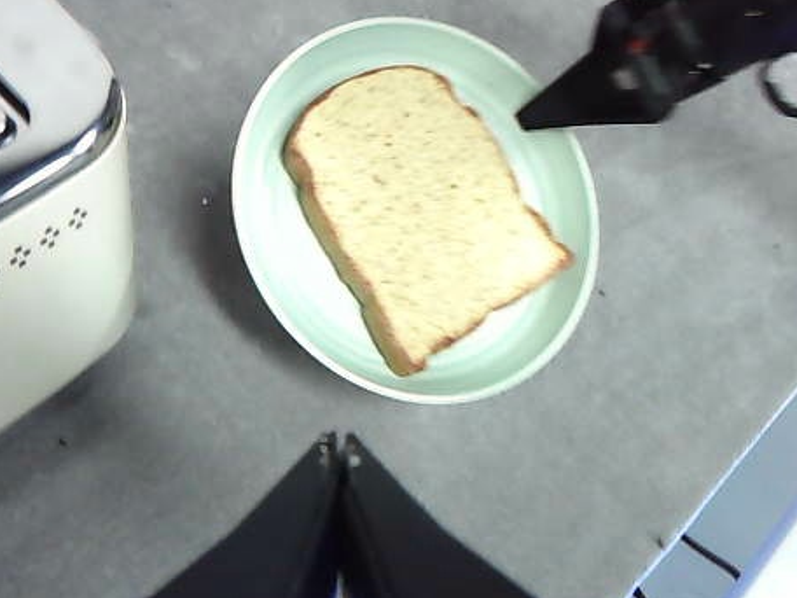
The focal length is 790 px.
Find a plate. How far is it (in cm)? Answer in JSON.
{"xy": [296, 277], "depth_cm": 45.4}
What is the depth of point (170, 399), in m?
0.434
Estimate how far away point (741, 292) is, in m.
0.544
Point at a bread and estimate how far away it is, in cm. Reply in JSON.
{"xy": [423, 224], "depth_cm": 44.4}
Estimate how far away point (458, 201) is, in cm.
45.1
